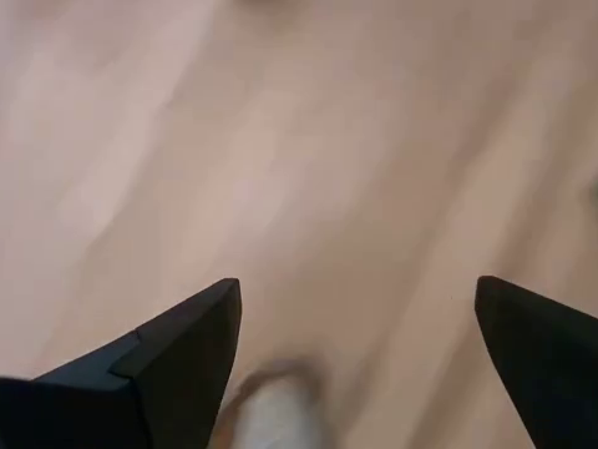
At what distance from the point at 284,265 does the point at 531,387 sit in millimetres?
188

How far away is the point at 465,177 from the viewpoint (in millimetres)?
256

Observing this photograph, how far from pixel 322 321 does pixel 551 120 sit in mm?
198

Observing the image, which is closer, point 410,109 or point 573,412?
point 573,412

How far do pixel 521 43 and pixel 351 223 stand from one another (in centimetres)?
16.2

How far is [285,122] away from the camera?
0.860 feet

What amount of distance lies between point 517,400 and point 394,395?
18.3 cm

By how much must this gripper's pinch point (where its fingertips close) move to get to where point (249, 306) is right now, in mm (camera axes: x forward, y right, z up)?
(151, -46, -32)

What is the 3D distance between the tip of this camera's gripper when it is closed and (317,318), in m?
0.154

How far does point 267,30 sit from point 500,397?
281mm

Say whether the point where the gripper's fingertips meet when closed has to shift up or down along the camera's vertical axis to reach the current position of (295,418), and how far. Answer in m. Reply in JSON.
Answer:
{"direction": "down", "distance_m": 0.071}

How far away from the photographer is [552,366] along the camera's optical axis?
0.074 meters

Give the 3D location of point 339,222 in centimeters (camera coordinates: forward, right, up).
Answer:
(25.9, 2.6, 0.1)

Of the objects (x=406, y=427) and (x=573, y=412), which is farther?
(x=406, y=427)

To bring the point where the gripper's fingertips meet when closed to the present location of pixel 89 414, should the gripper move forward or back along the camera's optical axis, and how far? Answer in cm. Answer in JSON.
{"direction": "back", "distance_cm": 5.7}

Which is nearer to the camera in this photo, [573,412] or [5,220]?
[573,412]

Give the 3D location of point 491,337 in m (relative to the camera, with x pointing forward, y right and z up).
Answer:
(0.096, 0.047, -0.027)

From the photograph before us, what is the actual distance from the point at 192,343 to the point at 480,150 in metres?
0.234

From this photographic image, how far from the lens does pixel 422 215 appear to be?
257 mm

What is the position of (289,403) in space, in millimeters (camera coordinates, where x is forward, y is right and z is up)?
(201, -5, -89)

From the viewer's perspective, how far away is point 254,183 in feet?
0.859

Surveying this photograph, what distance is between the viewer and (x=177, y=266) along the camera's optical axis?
263mm

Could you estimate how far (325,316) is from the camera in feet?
0.845

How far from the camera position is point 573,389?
69 mm

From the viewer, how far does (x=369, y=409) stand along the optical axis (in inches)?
10.03
